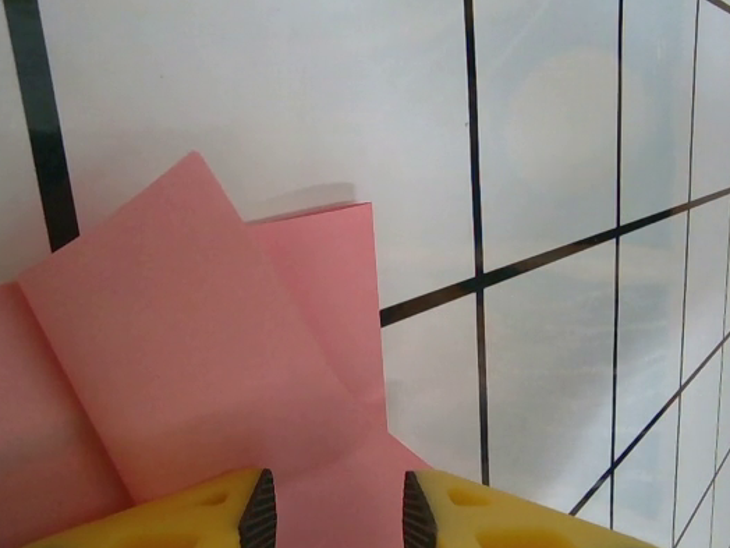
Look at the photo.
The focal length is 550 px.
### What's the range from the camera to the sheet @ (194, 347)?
approximately 0.084 m

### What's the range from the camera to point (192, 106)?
approximately 0.082 m

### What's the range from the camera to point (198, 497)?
approximately 0.076 m

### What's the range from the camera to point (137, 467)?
approximately 0.078 m

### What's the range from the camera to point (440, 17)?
approximately 0.126 m

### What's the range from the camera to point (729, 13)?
approximately 0.318 m

